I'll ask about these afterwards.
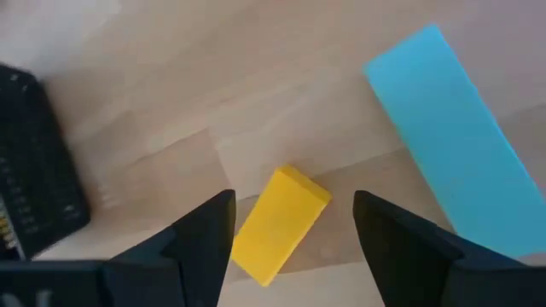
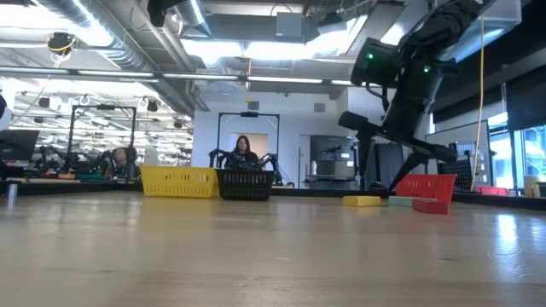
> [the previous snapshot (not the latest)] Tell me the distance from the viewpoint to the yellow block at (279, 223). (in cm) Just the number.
13.5
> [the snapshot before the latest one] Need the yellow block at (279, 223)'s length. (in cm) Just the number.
5.8
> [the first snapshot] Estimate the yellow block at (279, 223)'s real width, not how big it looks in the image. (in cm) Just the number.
2.8
